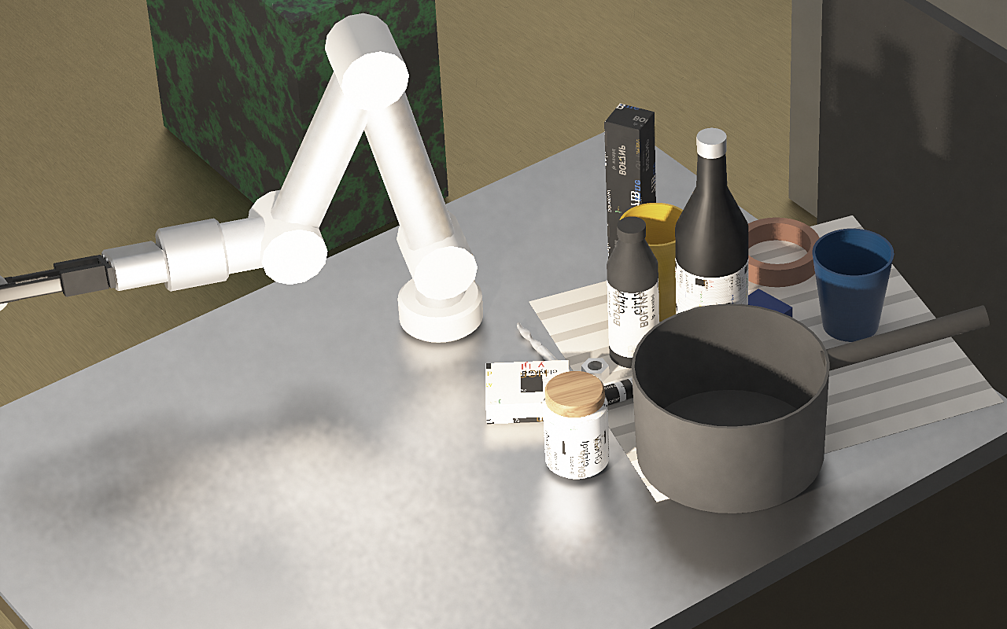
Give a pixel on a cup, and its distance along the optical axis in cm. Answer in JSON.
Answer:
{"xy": [852, 281], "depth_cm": 318.6}

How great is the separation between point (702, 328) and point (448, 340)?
0.992 feet

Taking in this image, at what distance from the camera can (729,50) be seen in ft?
17.741

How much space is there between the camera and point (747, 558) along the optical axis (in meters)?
2.991

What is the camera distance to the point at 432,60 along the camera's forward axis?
491.0 centimetres

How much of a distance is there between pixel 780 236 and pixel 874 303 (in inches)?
8.31

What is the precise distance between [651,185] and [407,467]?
0.444 metres

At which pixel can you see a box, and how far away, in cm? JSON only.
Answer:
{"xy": [628, 163], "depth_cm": 327.9}

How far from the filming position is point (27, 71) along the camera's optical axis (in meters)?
5.458

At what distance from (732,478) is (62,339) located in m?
2.051

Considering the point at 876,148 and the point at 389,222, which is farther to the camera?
the point at 389,222

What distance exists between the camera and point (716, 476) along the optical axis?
3.013m

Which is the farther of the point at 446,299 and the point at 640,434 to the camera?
the point at 446,299

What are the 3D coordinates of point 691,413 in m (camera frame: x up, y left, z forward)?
(-0.104, -0.198, 3.163)

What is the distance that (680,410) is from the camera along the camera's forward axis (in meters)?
3.167

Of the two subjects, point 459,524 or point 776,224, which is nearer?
point 459,524

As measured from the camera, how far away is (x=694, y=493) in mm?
3039

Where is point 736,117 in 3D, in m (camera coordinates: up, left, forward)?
(0.343, -0.406, 5.241)

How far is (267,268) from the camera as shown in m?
3.169
